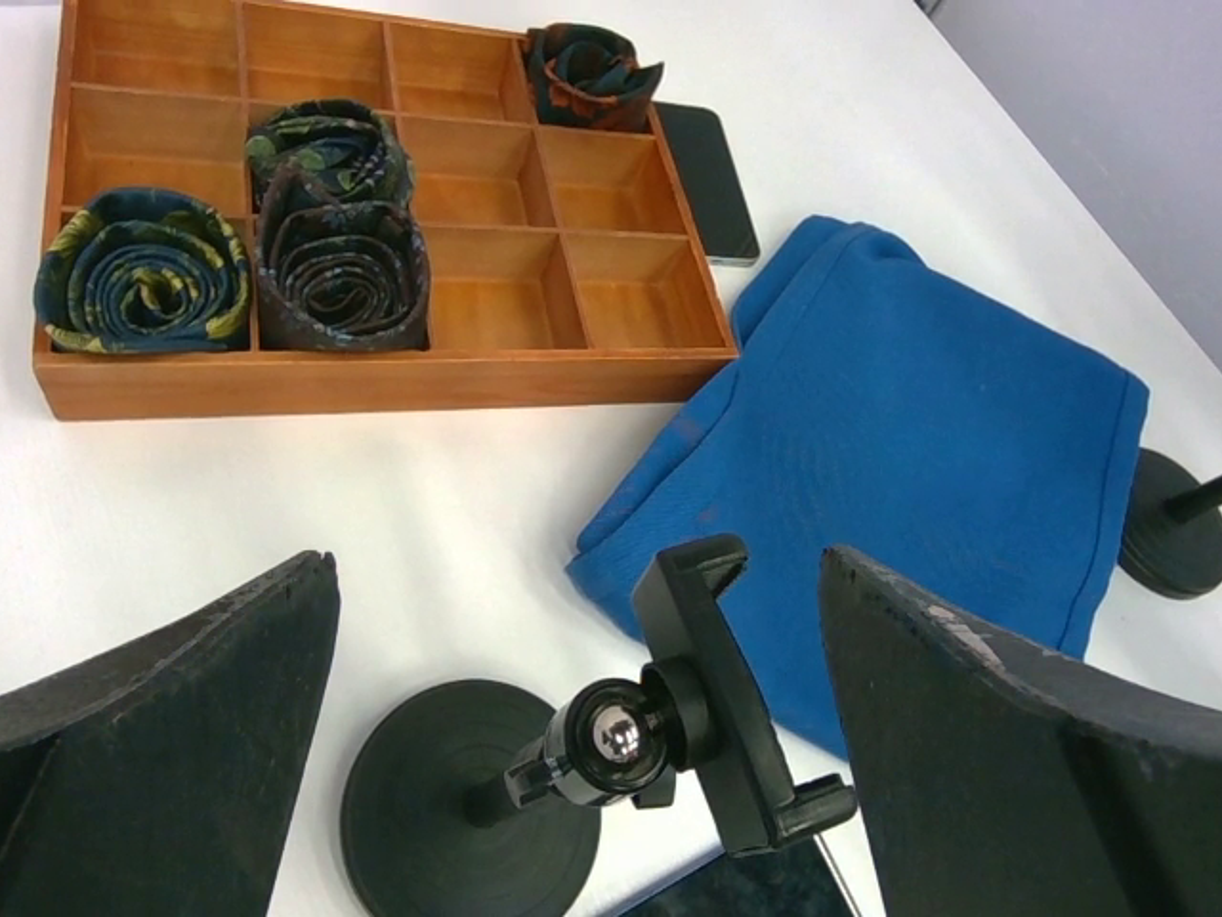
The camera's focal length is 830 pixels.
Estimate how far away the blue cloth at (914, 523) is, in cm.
48.6
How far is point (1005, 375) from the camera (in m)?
0.54
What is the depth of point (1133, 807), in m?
0.06
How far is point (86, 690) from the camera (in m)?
0.08
